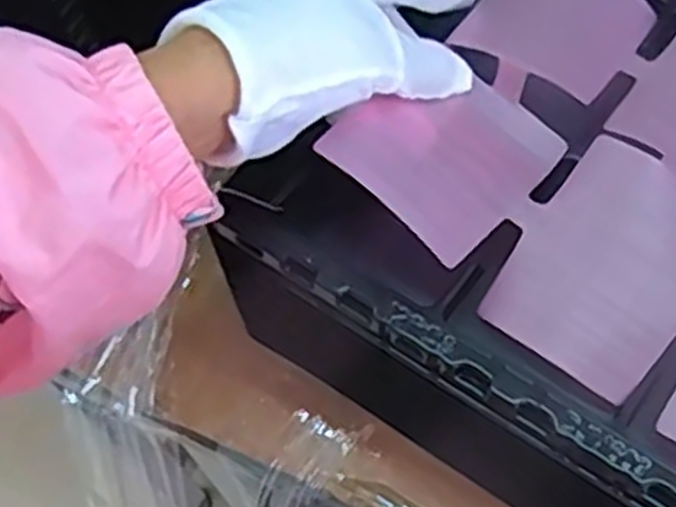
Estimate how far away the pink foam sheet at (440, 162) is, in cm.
34.9
